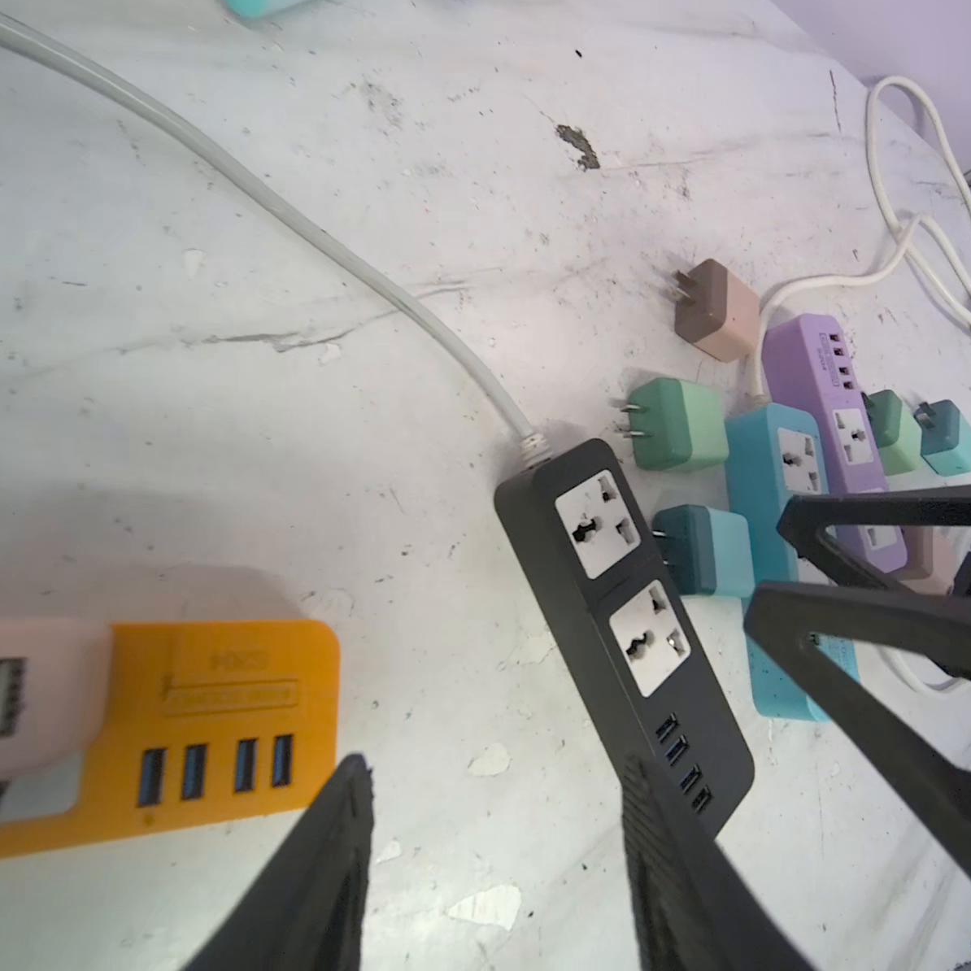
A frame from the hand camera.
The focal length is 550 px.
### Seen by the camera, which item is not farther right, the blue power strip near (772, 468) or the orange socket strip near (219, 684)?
the orange socket strip

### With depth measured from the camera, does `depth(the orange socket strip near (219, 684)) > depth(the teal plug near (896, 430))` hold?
no

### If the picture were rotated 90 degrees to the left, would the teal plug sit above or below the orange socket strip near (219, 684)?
above

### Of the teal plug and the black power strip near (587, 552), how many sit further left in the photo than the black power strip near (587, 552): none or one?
none

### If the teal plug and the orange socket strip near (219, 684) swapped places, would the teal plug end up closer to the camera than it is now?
yes

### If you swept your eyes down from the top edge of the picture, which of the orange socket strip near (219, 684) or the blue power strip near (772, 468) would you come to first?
the blue power strip

